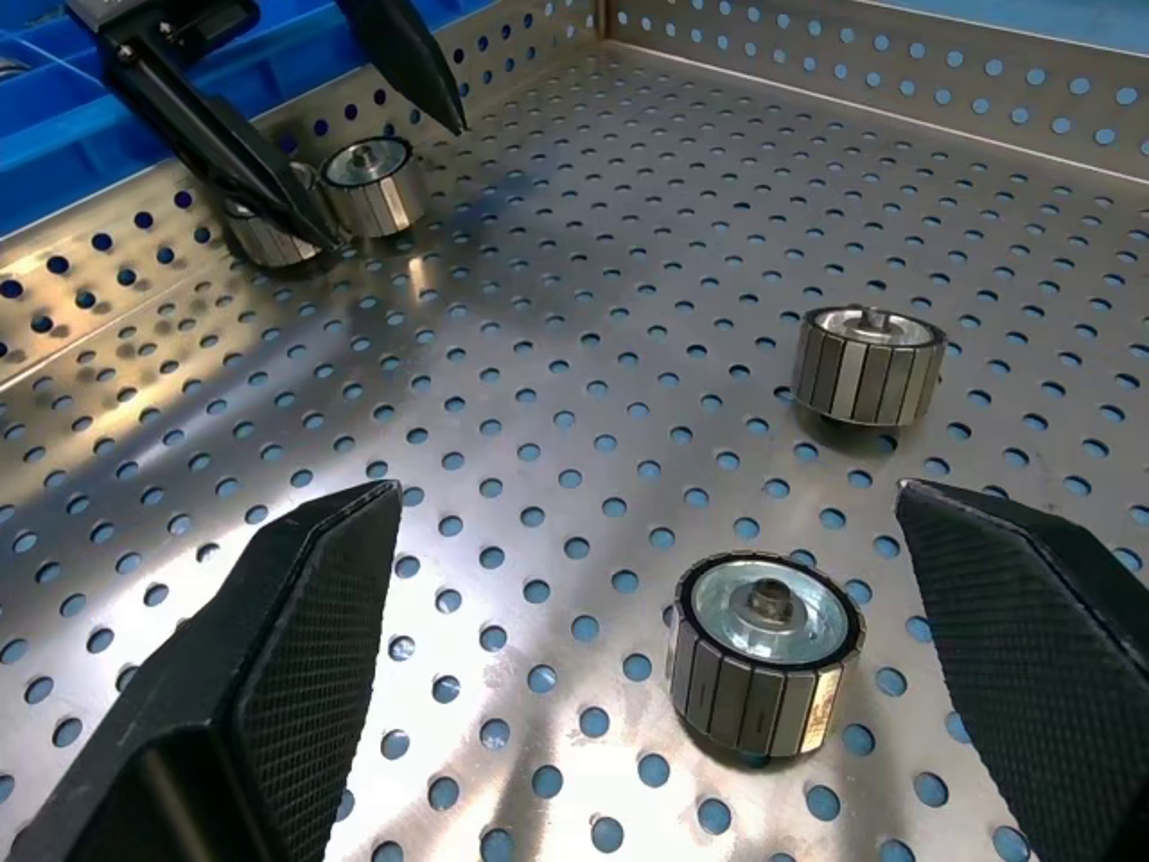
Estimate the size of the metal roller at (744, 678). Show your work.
Actual size ≈ 3.9 cm
Opposite edges: (720, 744), (790, 561)
Size in pixels = √((790 − 720)² + (744 − 561)²) = 196 px
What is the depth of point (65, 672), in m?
0.16
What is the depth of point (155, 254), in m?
0.25
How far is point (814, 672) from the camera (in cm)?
12.1
